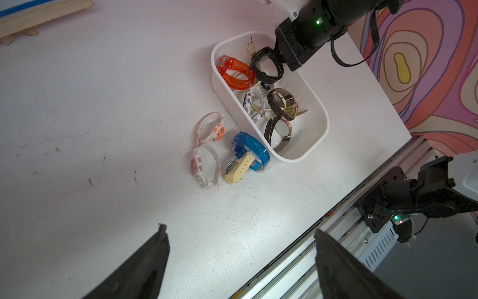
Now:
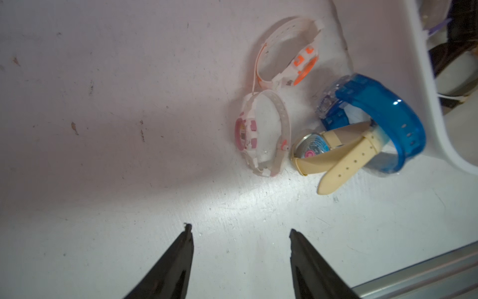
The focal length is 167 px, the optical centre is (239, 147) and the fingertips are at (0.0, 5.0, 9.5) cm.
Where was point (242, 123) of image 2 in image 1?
[193, 160]
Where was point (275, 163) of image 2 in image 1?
[216, 180]
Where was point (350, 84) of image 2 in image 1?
[238, 135]
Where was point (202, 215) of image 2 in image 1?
[176, 223]
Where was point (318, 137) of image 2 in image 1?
[235, 163]
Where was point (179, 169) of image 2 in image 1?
[159, 195]
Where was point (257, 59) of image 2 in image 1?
[197, 132]
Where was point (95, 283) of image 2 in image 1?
out of view
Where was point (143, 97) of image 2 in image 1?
[136, 158]
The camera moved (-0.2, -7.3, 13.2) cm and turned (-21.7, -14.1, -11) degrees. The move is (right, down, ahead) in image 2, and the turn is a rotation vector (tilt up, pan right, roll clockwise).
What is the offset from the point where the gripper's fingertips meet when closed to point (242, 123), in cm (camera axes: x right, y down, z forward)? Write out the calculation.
Match in image 1: (193, 160)
Lens distortion: small, but non-square pixels can throw off triangulation
Depth by eye ≈ 14.0 cm
Right of the camera = (x - centre x) × depth / focal length = (242 - 239) × 14.0 / 167 = 0.3 cm
Down from the camera = (y - centre y) × depth / focal length = (123 - 147) × 14.0 / 167 = -2.0 cm
Offset = (right, down, depth) - fingertips = (0.3, -2.0, 14.0) - (0.0, 5.0, 9.5) = (0.3, -7.0, 4.5) cm
Would closing now pinch that exact spot? no
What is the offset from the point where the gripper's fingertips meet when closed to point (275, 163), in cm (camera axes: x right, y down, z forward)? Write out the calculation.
Match in image 1: (216, 180)
Lens distortion: small
With the camera's turn undone = (216, 180) rotated by (21.7, 14.1, 11) degrees = (258, 115)
Disparity in y = 115 - 163 = -48 px
Pixels from centre = 115 - 147 = -32 px
Depth = (focal length × move down - pixels from centre × move ahead) / disparity = (167 × (-7.3) - (-32) × 13.2) / (-48) = (-1219.1 - (-422.4)) / (-48) = -796.7 / (-48) = 16.6 cm
Right of the camera = (x - centre x) × depth / focal length = (275 - 239) × 16.6 / 167 = 3.6 cm
Down from the camera = (y - centre y) × depth / focal length = (163 - 147) × 16.6 / 167 = 1.6 cm
Offset = (right, down, depth) - fingertips = (3.6, 1.6, 16.6) - (0.0, 5.0, 9.5) = (3.6, -3.4, 7.1) cm
Would closing now pinch that exact spot? no
